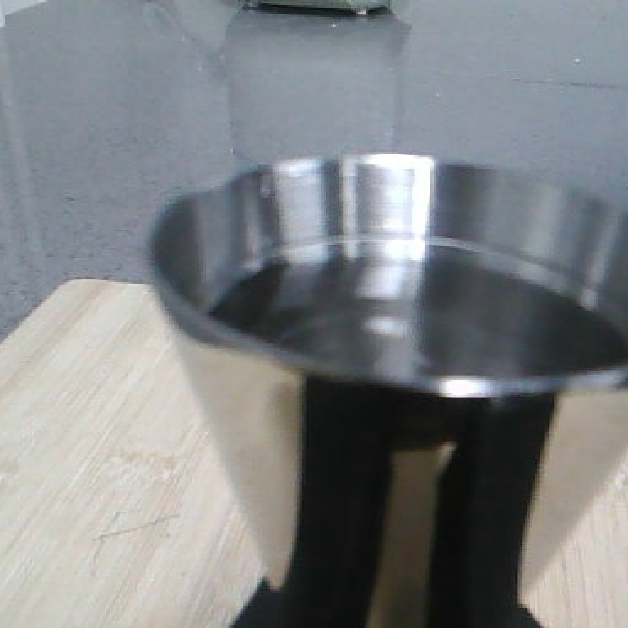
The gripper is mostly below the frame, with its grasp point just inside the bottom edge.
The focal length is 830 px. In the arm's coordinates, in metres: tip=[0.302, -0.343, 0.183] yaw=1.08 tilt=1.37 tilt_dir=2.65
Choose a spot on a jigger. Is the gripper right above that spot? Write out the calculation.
Jigger: pixel (427, 346)
Where the gripper would land: (382, 607)
Error right in the picture ≈ 0.005 m
Error up in the picture ≈ -0.002 m
Picture right, in the arm's axes = (cos(yaw), sin(yaw)) = (cos(1.08), sin(1.08)) = (0.471, 0.882)
Picture up, in the arm's axes = (-sin(yaw), cos(yaw)) = (-0.882, 0.471)
Move = error right · picture right + error up · picture up = 0.005 · (0.471, 0.882) + (-0.002) · (-0.882, 0.471) = (0.004, 0.003) m
New position = tip + move = (0.302, -0.343) + (0.004, 0.003) = (0.306, -0.340) m
Distance to move = √(0.004² + 0.003²) = 0.005 m
Lined up (within 0.02 m)? 0.005 < 0.02, so yes
